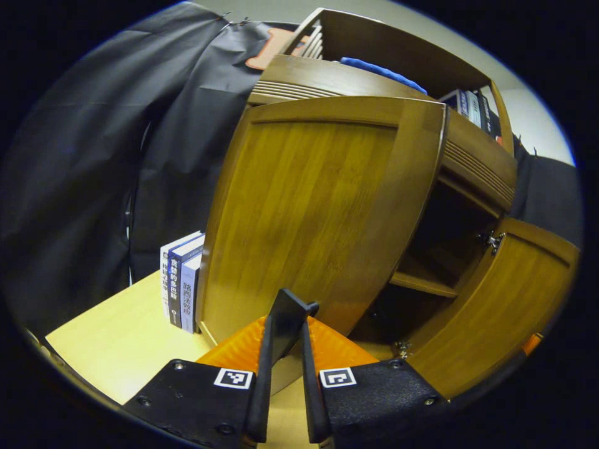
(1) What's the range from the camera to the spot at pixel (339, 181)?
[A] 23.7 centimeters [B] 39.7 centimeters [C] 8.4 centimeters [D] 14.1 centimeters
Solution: D
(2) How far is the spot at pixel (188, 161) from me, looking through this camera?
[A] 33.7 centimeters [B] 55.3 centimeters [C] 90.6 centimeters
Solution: B
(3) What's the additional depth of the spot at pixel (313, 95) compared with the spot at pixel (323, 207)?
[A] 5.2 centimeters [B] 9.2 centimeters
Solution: B
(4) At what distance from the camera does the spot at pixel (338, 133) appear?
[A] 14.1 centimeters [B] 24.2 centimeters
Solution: A
